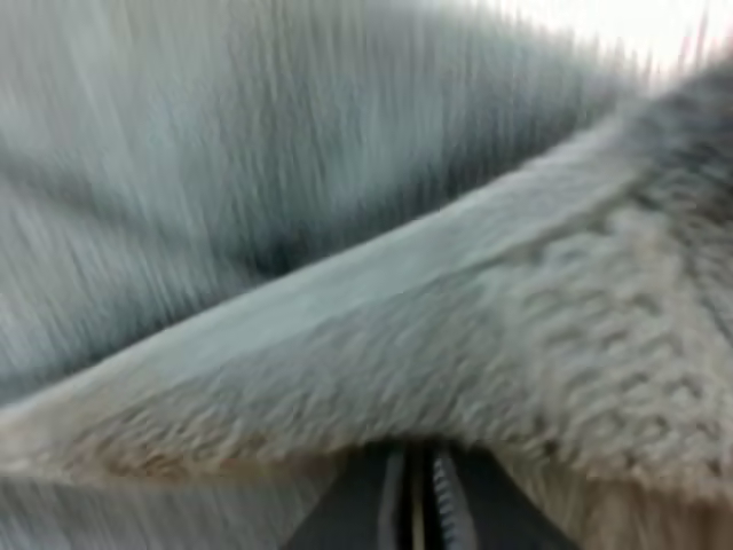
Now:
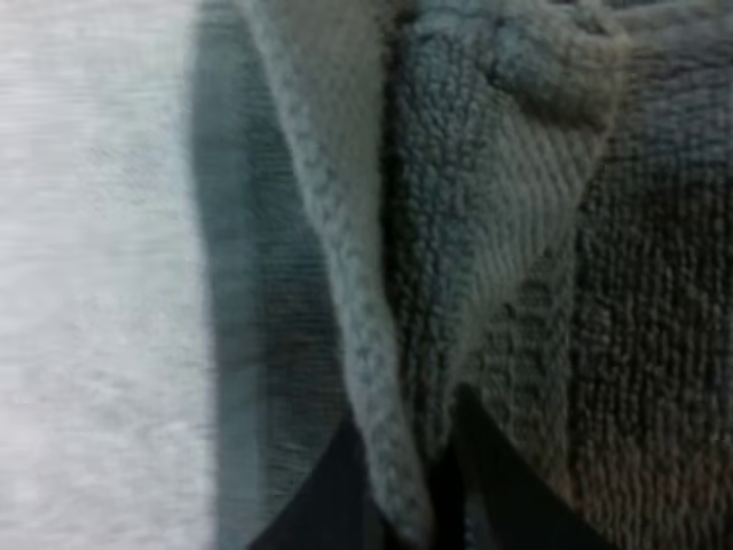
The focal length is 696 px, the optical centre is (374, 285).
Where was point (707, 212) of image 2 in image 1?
out of view
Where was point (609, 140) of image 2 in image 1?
out of view
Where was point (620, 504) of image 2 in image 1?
out of view
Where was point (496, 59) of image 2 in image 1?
out of view
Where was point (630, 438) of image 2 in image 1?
out of view
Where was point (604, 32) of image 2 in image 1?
out of view
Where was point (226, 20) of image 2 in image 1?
out of view
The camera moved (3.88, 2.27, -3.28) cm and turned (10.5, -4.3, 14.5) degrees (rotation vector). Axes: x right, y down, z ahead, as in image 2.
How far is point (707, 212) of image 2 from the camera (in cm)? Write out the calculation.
In image 1: out of view, so can't triangulate
Depth by eye ≈ 12.1 cm
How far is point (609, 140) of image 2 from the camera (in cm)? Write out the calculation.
In image 1: out of view, so can't triangulate
Depth by eye ≈ 12.4 cm
